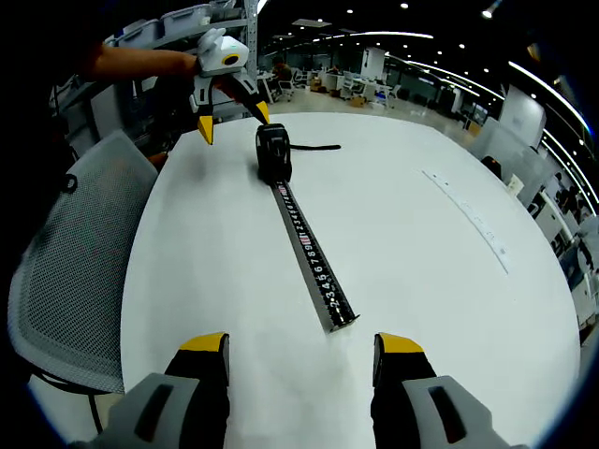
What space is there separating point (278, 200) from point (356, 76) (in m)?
5.29

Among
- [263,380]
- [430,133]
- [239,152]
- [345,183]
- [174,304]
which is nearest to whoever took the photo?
[263,380]

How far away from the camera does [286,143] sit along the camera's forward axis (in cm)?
27.2

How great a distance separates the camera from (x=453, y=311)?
17.6 cm

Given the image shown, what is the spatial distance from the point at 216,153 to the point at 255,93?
0.569 feet

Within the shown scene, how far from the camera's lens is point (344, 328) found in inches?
6.68

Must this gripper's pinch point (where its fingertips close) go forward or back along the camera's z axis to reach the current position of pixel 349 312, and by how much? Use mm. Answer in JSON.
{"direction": "forward", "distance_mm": 43}

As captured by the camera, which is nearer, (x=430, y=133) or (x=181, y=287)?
(x=181, y=287)

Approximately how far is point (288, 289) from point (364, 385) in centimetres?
12.1

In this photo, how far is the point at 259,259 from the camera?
0.21 m

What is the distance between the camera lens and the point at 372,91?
3.44 metres

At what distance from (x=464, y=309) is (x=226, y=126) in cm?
70.6

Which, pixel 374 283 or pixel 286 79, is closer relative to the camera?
pixel 374 283

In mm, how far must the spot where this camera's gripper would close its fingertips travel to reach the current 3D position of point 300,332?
48

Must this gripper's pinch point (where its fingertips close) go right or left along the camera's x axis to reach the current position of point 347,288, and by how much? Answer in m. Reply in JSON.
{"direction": "right", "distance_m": 0.042}

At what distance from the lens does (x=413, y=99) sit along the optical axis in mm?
3935

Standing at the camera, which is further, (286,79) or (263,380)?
(286,79)

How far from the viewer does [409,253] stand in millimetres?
228

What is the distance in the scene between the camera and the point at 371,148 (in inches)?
16.62

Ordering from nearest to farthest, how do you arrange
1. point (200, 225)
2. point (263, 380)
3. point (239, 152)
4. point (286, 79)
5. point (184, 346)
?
1. point (184, 346)
2. point (263, 380)
3. point (200, 225)
4. point (239, 152)
5. point (286, 79)

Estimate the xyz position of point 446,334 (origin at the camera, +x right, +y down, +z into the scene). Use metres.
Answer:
(0.162, 0.108, 0.160)

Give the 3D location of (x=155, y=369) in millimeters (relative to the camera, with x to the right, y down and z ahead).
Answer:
(-144, 128, 121)

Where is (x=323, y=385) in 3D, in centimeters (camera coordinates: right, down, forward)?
(1.8, 12.7, 13.6)

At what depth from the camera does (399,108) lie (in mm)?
3538

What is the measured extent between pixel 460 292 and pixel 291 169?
305 millimetres

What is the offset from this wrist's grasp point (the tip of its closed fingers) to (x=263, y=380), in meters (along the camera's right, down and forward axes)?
(-0.038, 0.060, 0.010)

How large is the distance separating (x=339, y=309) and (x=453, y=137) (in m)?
4.74
